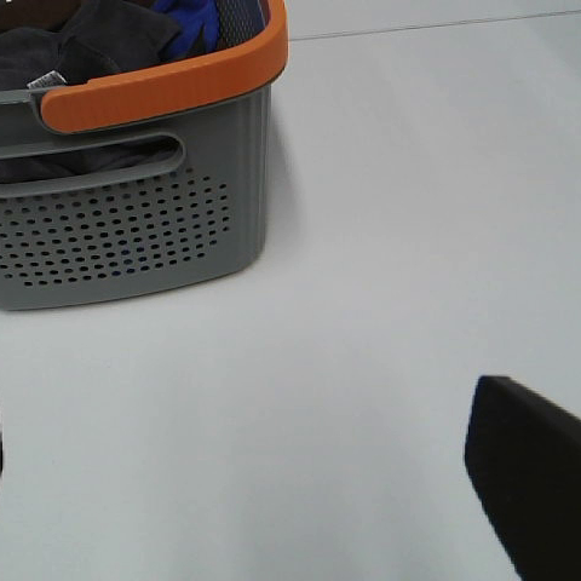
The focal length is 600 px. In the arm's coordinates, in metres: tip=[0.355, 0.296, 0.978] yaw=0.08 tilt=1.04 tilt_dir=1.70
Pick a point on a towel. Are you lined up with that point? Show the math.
Towel: pixel (80, 50)
Going straight down, the gripper lands: below the picture
Gap right in the picture ≈ -0.134 m
Gap up in the picture ≈ 0.394 m
Picture right, in the arm's axes = (cos(yaw), sin(yaw)) = (cos(0.08), sin(0.08)) = (0.997, 0.080)
Picture up, in the arm's axes = (-sin(yaw), cos(yaw)) = (-0.080, 0.997)
Move = gap right · picture right + gap up · picture up = -0.134 · (0.997, 0.080) + 0.394 · (-0.080, 0.997) = (-0.165, 0.382) m
New position = tip + move = (0.355, 0.296) + (-0.165, 0.382) = (0.190, 0.678) m
Length of the move = √((-0.165)² + 0.382²) = 0.416 m
Lined up (within 0.02 m)? 0.416 ≥ 0.02, so no
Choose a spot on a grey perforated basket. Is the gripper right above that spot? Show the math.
Grey perforated basket: pixel (116, 231)
Going straight down, the gripper lands: below the picture
Gap right in the picture ≈ -0.087 m
Gap up in the picture ≈ 0.214 m
Picture right, in the arm's axes = (cos(yaw), sin(yaw)) = (cos(0.08), sin(0.08)) = (0.997, 0.080)
Picture up, in the arm's axes = (-sin(yaw), cos(yaw)) = (-0.080, 0.997)
Move = gap right · picture right + gap up · picture up = -0.087 · (0.997, 0.080) + 0.214 · (-0.080, 0.997) = (-0.104, 0.206) m
New position = tip + move = (0.355, 0.296) + (-0.104, 0.206) = (0.251, 0.502) m
Length of the move = √((-0.104)² + 0.206²) = 0.231 m
Lined up (within 0.02 m)? 0.231 ≥ 0.02, so no
